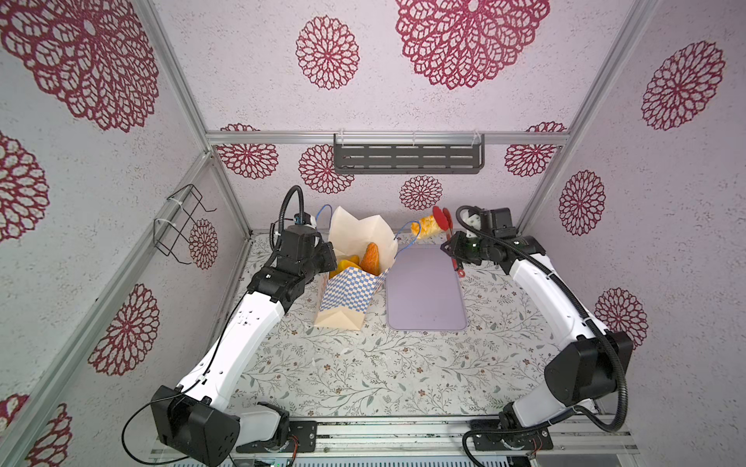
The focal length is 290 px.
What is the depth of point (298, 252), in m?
0.553
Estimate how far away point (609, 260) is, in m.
0.828
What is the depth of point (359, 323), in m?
0.925
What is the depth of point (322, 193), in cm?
114.4
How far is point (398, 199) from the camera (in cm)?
117.8
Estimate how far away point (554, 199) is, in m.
1.073
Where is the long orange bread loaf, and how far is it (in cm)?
(370, 263), 93.4 cm
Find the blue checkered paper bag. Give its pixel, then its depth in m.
(347, 296), 0.845 m
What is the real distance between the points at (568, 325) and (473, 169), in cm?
63.7
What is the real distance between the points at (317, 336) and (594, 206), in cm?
95.2
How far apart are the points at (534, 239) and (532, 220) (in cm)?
71.8
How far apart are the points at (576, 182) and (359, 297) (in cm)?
81.3
